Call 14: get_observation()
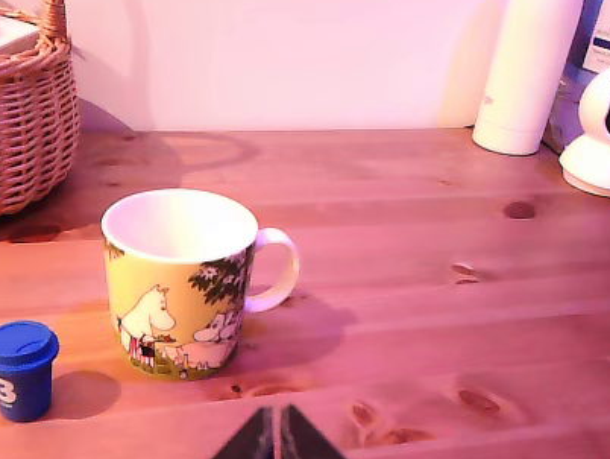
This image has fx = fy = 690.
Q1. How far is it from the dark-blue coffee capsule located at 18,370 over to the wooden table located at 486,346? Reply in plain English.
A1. My estimate is 272 mm.

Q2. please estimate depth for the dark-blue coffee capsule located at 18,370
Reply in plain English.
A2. 298 mm.

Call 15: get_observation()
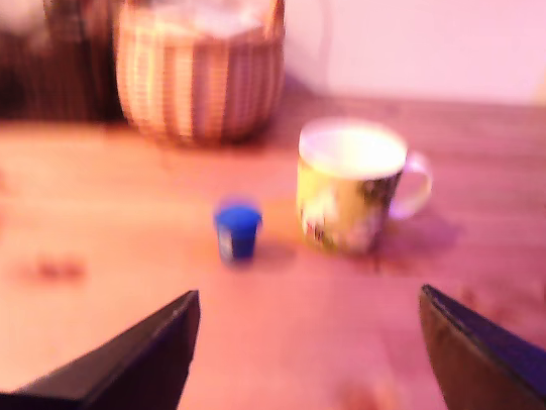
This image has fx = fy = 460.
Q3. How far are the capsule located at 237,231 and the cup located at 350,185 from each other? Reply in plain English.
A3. About 85 mm, straight-line.

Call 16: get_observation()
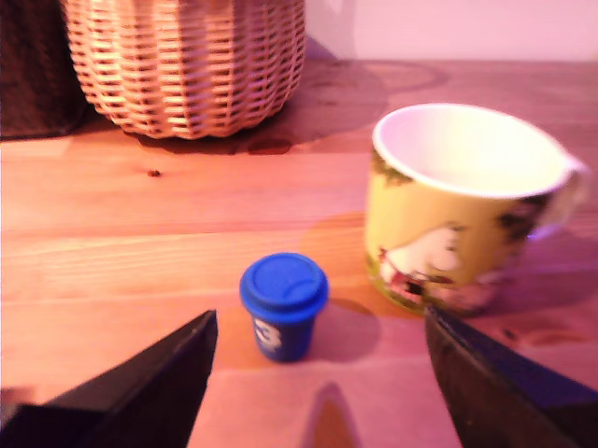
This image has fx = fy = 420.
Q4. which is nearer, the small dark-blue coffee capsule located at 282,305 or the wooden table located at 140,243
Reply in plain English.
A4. The small dark-blue coffee capsule, I think.

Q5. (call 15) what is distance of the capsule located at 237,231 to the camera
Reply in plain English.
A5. It's about 315 mm away.

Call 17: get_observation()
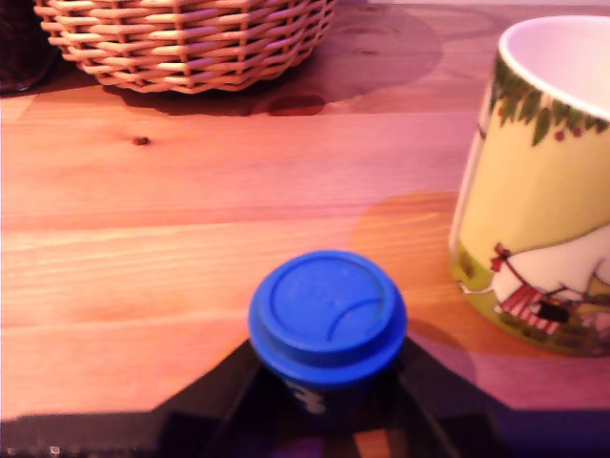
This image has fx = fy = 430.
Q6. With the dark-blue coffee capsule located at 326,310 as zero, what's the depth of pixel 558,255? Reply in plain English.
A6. Around 27 mm deeper.

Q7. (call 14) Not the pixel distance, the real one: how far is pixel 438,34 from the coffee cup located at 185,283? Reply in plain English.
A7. Best guess: 531 mm.

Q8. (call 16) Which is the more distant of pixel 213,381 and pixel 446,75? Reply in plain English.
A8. Pixel 446,75 lies farther out.

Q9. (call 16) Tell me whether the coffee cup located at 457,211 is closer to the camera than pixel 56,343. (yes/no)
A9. Yes.

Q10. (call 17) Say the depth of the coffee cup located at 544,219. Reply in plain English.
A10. Depth: 112 mm.

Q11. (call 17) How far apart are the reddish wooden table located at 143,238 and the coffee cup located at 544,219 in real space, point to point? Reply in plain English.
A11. Straight line: 138 mm.

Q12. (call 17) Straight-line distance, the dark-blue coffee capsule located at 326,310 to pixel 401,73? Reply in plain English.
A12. That's roughly 256 mm.

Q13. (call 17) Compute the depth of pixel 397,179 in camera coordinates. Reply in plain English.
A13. 204 mm from the camera.

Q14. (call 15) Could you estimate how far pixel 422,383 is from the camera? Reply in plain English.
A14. Pixel 422,383 sits about 267 mm away.

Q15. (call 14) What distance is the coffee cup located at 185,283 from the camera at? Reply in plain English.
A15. Somewhere near 330 mm.

